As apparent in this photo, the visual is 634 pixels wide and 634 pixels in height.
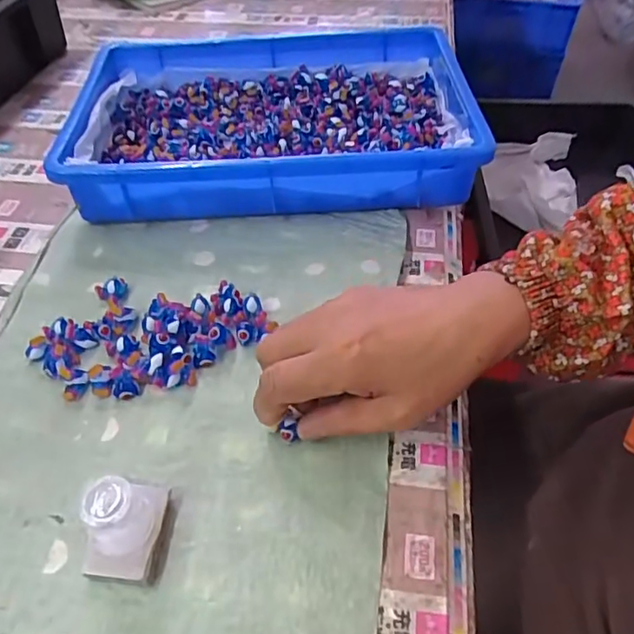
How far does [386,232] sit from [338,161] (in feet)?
0.239

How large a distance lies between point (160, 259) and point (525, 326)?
0.294 m

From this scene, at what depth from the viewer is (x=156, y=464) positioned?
34.3 centimetres

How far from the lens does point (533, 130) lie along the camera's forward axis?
3.078 ft

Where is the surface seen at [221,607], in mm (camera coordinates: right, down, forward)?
(-49, 150, 290)

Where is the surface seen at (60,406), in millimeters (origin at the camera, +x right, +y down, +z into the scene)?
(-169, 59, 370)

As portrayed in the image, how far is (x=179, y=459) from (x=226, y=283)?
0.140 m

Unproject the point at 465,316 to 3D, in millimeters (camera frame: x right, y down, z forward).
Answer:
(82, 0, 313)

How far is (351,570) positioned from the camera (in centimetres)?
29.9

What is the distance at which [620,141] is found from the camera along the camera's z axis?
0.889m

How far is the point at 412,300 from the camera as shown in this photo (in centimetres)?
32.4

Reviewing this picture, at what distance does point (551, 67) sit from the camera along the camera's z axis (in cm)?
149.4

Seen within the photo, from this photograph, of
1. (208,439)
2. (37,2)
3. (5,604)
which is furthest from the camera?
(37,2)

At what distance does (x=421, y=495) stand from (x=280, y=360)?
0.114 m

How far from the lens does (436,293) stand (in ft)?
1.084

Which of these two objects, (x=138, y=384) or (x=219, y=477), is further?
(x=138, y=384)

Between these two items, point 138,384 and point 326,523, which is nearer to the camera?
point 326,523

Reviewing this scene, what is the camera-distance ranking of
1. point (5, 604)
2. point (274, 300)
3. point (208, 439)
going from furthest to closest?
point (274, 300) → point (208, 439) → point (5, 604)

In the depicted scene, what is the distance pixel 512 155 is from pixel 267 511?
31.89 inches

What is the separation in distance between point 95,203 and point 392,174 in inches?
9.75

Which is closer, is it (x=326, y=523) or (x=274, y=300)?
(x=326, y=523)

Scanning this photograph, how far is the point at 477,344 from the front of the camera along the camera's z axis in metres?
0.304

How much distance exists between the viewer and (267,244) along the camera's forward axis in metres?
0.468
